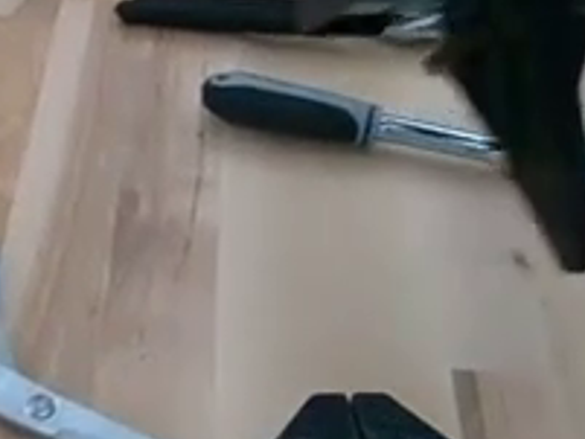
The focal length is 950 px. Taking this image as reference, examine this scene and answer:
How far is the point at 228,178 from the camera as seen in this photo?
16.62 inches

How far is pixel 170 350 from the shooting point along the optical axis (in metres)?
0.353

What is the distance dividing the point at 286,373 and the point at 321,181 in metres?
0.108

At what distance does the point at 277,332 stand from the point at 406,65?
0.631 ft

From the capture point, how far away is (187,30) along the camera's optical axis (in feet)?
1.629

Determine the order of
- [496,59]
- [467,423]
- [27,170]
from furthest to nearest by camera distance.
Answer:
[27,170], [467,423], [496,59]

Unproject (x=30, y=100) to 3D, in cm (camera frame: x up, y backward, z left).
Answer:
(5.6, -44.4, 12.4)

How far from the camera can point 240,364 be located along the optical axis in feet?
1.153

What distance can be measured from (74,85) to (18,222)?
0.094 m

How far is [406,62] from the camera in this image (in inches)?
19.64

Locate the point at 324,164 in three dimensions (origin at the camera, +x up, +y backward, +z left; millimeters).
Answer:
(25, -436, -14)

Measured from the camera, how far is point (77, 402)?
331 millimetres

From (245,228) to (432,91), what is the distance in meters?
0.140

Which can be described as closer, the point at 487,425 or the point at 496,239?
the point at 487,425

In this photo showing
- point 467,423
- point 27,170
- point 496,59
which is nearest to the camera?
point 496,59

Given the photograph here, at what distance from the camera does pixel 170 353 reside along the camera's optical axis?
13.85 inches

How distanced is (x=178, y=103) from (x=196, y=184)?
56 mm

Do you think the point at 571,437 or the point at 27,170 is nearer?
the point at 571,437

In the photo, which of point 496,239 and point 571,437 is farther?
point 496,239

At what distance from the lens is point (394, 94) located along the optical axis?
1.568 ft

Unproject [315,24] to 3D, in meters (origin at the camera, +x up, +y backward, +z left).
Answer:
(0.057, -0.281, -0.006)

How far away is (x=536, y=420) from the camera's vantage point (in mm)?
350

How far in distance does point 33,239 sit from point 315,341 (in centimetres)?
12.4
